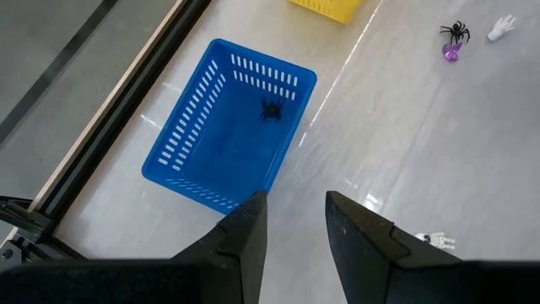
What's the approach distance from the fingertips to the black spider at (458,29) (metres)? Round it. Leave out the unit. 0.26
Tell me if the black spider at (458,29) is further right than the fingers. Yes
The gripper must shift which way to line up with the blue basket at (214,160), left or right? left
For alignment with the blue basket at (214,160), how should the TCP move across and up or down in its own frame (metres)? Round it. 0.07 left / 0.05 down
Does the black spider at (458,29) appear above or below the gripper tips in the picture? Above
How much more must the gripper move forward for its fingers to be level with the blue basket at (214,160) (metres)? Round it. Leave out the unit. 0.18
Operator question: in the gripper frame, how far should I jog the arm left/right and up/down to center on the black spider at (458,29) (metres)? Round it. 0.21 right / 0.09 up
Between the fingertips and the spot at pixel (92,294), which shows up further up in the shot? The fingertips
